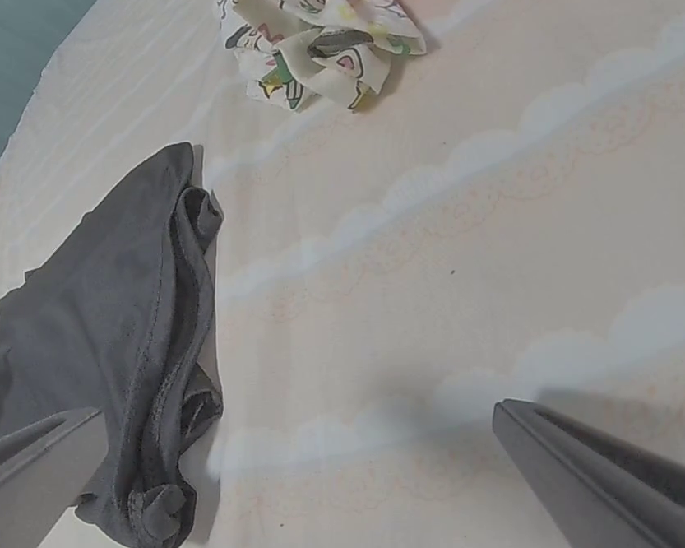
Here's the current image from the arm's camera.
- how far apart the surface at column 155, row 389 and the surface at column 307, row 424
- 0.087 m
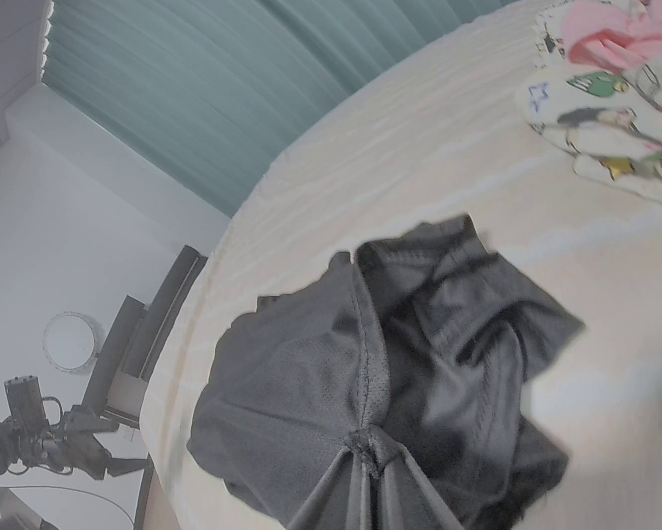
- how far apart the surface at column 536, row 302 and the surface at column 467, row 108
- 0.274 m
